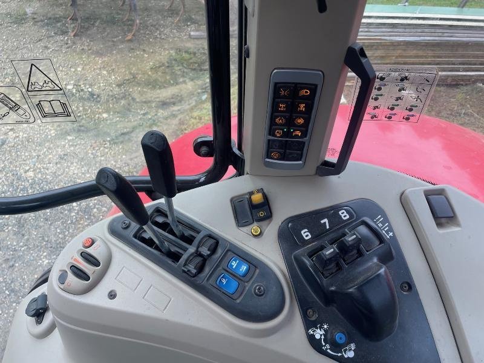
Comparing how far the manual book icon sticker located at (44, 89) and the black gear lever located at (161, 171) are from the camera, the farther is the manual book icon sticker.
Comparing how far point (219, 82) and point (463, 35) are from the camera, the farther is point (463, 35).
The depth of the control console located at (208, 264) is 75 centimetres.
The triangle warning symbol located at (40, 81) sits 84 centimetres from the camera.
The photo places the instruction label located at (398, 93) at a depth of 83 centimetres.
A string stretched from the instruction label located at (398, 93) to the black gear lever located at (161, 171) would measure 43 centimetres.
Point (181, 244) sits 76 centimetres from the camera.
